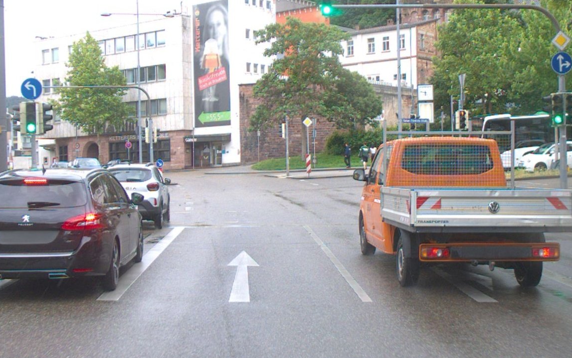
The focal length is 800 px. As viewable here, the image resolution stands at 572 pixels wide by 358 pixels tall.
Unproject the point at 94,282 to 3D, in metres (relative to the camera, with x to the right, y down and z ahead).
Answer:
(-2.22, 1.14, 9.26)

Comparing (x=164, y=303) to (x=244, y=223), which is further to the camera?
(x=244, y=223)

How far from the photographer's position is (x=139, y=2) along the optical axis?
52103 millimetres

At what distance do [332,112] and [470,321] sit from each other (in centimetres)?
5265

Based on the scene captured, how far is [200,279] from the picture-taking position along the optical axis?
430 inches

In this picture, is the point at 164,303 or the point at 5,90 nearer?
the point at 164,303

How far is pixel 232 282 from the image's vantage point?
1077 cm

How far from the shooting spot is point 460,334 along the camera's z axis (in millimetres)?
7632

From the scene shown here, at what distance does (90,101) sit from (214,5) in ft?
49.7

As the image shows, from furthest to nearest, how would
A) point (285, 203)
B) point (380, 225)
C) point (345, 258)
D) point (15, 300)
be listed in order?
1. point (285, 203)
2. point (345, 258)
3. point (380, 225)
4. point (15, 300)

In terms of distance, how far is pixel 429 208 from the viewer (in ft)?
28.9

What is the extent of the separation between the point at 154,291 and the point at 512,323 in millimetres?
4162

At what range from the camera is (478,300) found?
9338 millimetres

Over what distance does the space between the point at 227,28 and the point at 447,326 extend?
71.7 metres

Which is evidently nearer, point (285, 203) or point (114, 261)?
point (114, 261)

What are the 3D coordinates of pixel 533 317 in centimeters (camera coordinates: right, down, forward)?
(268, 143, 874)

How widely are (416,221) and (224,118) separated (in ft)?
229

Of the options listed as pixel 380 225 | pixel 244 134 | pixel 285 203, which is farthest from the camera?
pixel 244 134

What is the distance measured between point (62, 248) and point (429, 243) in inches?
167

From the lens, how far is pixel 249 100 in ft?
251

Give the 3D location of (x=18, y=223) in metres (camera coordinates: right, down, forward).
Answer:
(-2.91, 0.46, 8.71)

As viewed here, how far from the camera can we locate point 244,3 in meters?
77.6

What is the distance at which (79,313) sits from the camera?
8581mm
